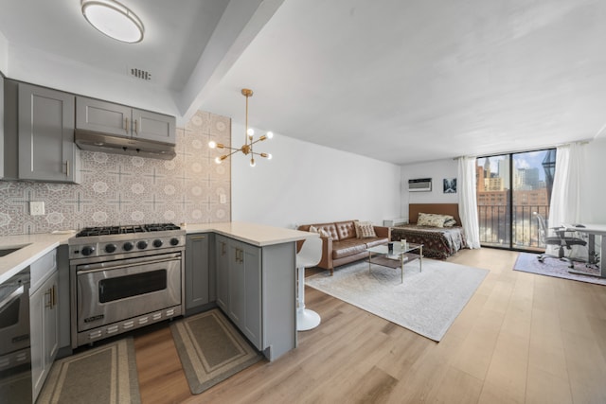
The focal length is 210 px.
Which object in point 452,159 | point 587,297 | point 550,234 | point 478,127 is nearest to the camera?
point 587,297

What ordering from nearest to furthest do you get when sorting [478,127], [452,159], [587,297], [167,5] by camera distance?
[167,5]
[587,297]
[478,127]
[452,159]

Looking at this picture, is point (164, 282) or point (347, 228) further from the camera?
point (347, 228)

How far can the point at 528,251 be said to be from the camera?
5.18 m

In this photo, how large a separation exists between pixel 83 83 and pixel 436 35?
3.22m

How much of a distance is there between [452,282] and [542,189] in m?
4.15

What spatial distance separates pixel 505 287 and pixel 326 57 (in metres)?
3.97

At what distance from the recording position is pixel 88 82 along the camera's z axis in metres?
2.13

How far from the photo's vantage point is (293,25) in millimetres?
1550

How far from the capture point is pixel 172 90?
261 cm

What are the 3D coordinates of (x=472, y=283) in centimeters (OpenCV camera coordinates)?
(261, 125, 329)

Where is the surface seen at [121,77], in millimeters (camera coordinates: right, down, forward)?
(-1949, -1344, 2305)

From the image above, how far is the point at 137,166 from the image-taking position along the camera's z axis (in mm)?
2529

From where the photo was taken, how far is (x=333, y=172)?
5148 mm

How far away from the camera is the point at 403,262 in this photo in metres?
3.55

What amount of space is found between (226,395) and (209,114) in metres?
3.17

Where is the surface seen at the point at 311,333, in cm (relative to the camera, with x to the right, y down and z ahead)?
(8, 128, 208)

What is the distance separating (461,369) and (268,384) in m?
1.45

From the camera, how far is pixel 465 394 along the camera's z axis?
142cm

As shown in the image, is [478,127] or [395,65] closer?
[395,65]

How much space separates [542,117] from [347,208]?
3629mm

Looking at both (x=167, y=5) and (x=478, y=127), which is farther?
(x=478, y=127)

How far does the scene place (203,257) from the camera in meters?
2.41
